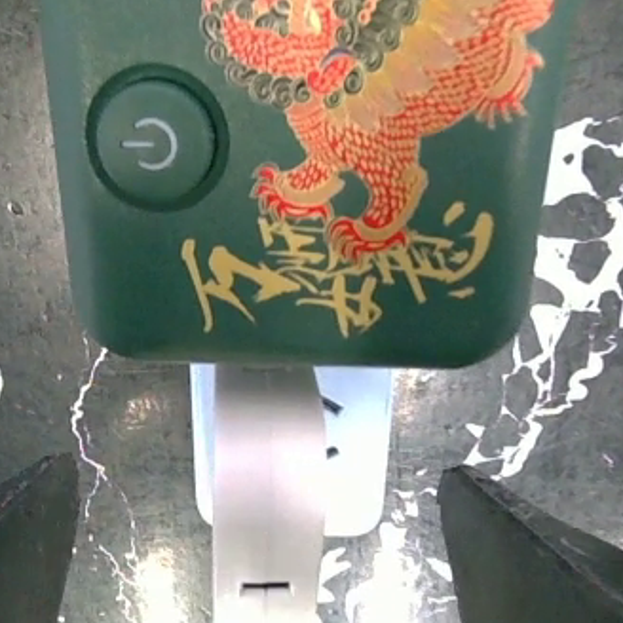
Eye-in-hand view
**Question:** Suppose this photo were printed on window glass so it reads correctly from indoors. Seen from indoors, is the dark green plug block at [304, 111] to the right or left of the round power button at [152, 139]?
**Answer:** Right.

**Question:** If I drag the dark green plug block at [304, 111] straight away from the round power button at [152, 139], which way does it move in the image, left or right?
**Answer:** Right.

